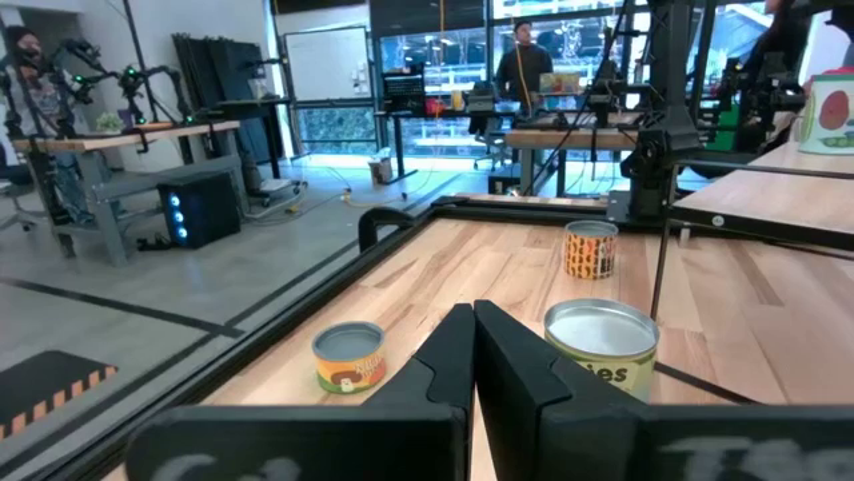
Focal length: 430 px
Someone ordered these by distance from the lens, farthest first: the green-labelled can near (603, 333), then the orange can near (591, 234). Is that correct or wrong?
wrong
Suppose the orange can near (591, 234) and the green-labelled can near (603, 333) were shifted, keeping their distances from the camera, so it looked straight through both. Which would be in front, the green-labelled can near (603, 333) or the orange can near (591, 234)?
the green-labelled can
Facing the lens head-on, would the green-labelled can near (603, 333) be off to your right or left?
left
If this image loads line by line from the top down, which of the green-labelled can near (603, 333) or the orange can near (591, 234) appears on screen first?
the orange can
